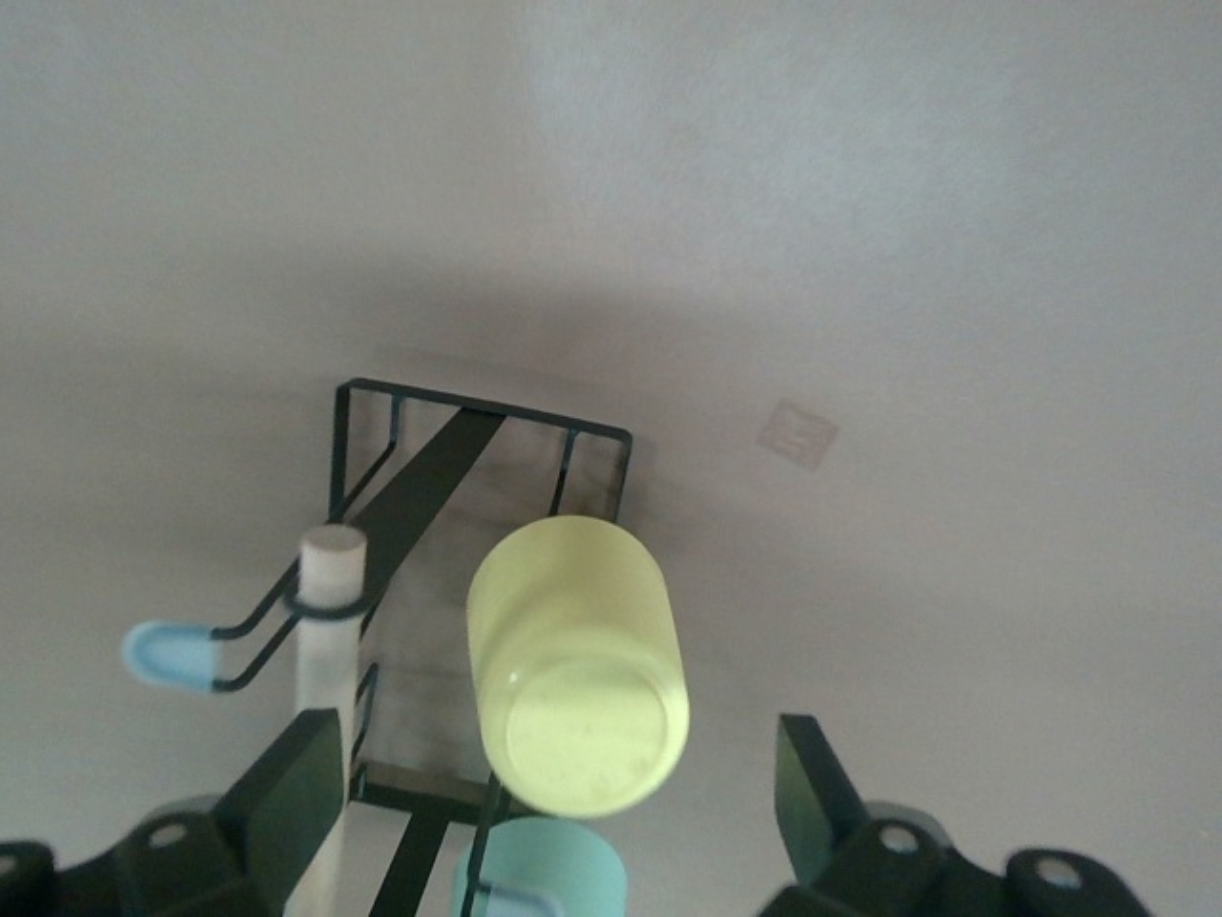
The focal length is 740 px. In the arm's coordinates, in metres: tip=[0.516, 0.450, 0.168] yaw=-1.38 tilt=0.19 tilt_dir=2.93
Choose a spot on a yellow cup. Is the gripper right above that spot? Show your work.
Yellow cup: at (575, 667)
Where the gripper would land: (587, 626)
Gap right in the picture ≈ -0.003 m
Gap up in the picture ≈ -0.010 m
Picture right, in the arm's axes = (cos(yaw), sin(yaw)) = (cos(-1.38), sin(-1.38)) = (0.190, -0.982)
Picture up, in the arm's axes = (-sin(yaw), cos(yaw)) = (0.982, 0.190)
Move = gap right × picture right + gap up × picture up = -0.003 × (0.190, -0.982) + (-0.010) × (0.982, 0.190) = (-0.010, 0.001) m
Goal = tip + move = (0.516, 0.450) + (-0.010, 0.001) = (0.506, 0.451) m
Length of the move = √((-0.010)² + 0.001²) = 0.010 m
Lined up (within 0.02 m)? 0.010 < 0.02, so yes
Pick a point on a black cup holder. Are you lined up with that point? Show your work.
Black cup holder: at (432, 490)
Where the gripper would land: (587, 626)
Gap right in the picture ≈ -0.053 m
Gap up in the picture ≈ 0.028 m
Picture right, in the arm's axes = (cos(yaw), sin(yaw)) = (cos(-1.38), sin(-1.38)) = (0.190, -0.982)
Picture up, in the arm's axes = (-sin(yaw), cos(yaw)) = (0.982, 0.190)
Move = gap right × picture right + gap up × picture up = -0.053 × (0.190, -0.982) + 0.028 × (0.982, 0.190) = (0.017, 0.057) m
Goal = tip + move = (0.516, 0.450) + (0.017, 0.057) = (0.533, 0.507) m
Length of the move = √(0.017² + 0.057²) = 0.059 m
Lined up (within 0.02 m)? 0.059 ≥ 0.02, so no
